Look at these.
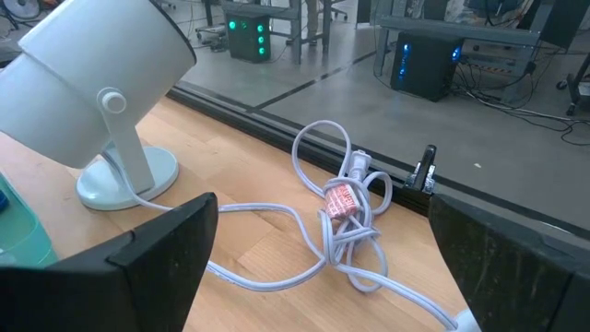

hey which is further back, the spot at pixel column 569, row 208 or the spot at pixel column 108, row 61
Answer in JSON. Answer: {"result": "spot at pixel column 569, row 208"}
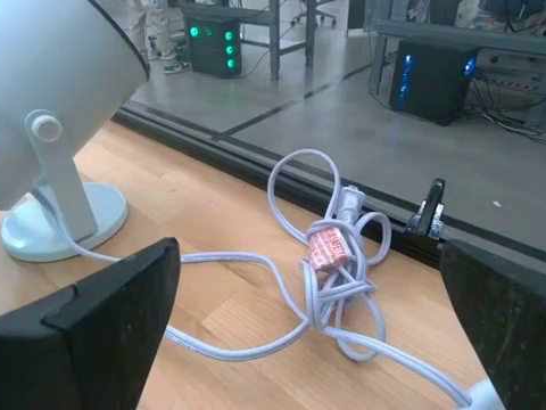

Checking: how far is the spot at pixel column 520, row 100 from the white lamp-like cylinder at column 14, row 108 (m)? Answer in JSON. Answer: {"result_m": 3.36}
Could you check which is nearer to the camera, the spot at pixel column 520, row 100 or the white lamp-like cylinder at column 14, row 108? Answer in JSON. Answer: {"result": "white lamp-like cylinder at column 14, row 108"}
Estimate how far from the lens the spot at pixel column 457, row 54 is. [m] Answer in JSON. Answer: {"result_m": 2.34}
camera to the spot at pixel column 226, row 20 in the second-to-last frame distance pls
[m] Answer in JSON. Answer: {"result_m": 3.36}
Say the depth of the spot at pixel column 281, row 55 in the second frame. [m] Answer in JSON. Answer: {"result_m": 3.62}
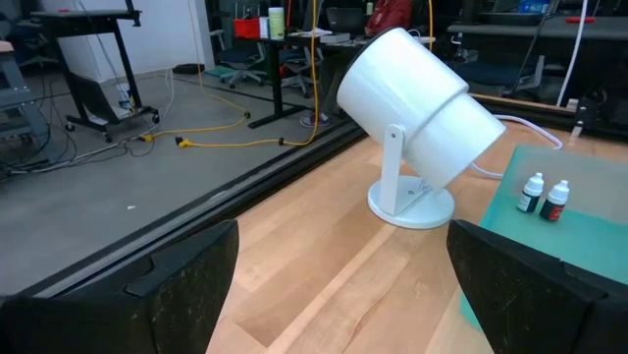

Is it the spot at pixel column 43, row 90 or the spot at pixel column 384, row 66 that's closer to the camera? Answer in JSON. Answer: {"result": "spot at pixel column 384, row 66"}
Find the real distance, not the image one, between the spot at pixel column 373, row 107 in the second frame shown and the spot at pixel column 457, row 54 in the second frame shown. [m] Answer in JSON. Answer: {"result_m": 0.66}
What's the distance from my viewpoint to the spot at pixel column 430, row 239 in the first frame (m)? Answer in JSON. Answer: {"result_m": 0.26}
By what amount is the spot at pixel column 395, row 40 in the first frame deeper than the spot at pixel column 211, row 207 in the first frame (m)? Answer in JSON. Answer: {"result_m": 2.95}
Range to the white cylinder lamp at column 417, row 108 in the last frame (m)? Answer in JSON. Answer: {"result_m": 0.30}
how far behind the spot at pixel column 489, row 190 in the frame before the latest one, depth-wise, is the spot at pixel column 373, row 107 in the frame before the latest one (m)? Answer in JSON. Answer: {"result_m": 0.92}
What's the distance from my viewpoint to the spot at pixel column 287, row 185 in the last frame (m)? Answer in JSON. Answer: {"result_m": 0.46}
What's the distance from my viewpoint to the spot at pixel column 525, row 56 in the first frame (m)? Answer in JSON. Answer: {"result_m": 2.37}
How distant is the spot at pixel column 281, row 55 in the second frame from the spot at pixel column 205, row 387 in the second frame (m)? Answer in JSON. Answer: {"result_m": 3.76}
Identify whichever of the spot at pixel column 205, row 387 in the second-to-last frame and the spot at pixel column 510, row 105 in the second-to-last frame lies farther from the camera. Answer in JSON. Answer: {"result": "spot at pixel column 510, row 105 in the second-to-last frame"}
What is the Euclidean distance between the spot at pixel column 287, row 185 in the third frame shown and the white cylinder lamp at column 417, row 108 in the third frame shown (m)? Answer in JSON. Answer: {"result_m": 0.22}
